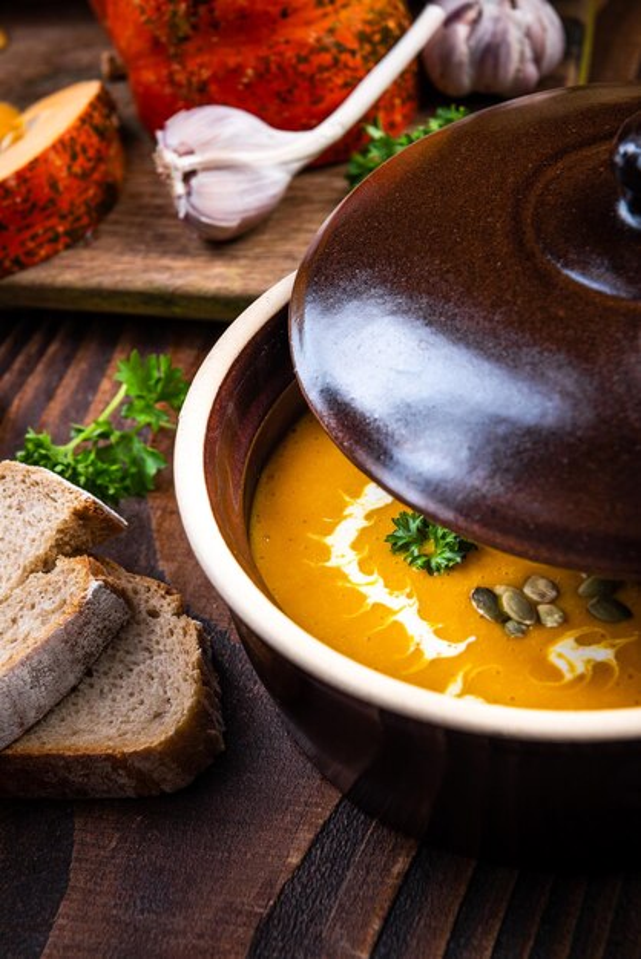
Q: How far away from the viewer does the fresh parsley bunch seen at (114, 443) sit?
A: approx. 628 millimetres
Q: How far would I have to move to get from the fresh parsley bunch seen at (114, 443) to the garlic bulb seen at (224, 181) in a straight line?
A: approx. 121 millimetres
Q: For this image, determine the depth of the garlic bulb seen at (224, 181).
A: approx. 683 millimetres
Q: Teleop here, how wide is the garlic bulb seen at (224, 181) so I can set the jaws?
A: approx. 51 millimetres
